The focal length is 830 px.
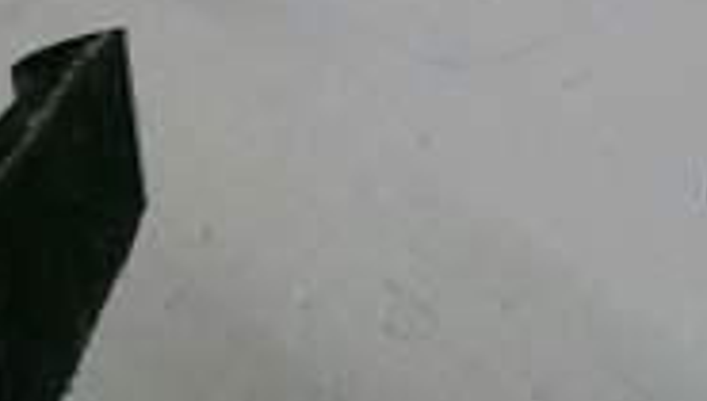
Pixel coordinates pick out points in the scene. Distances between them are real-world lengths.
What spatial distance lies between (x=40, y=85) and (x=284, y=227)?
0.104 metres

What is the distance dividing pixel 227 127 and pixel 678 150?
0.389 feet

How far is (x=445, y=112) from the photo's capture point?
217mm

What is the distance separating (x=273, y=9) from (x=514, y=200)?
0.086 metres

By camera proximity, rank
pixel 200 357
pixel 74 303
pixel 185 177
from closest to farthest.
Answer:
pixel 74 303, pixel 200 357, pixel 185 177

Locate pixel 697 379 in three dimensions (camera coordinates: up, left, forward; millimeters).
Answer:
(-38, -74, 182)

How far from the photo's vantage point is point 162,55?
0.216 meters

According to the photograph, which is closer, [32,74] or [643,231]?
[32,74]

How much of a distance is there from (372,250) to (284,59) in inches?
2.43

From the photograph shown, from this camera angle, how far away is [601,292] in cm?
19.2

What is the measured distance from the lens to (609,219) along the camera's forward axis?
8.04 inches

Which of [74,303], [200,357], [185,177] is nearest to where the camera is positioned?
[74,303]

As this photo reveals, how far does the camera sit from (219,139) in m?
0.203

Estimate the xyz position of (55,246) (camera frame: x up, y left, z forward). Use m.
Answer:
(-0.005, 0.031, 0.087)

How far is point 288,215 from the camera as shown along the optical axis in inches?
7.60

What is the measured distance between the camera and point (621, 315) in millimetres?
189

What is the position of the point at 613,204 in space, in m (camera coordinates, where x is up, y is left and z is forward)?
(-0.001, -0.065, 0.207)

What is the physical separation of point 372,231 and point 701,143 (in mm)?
96

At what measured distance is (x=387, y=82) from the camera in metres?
0.221

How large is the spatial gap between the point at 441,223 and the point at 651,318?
0.052 m

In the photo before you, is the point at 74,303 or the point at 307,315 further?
the point at 307,315

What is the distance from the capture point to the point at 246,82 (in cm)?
21.4
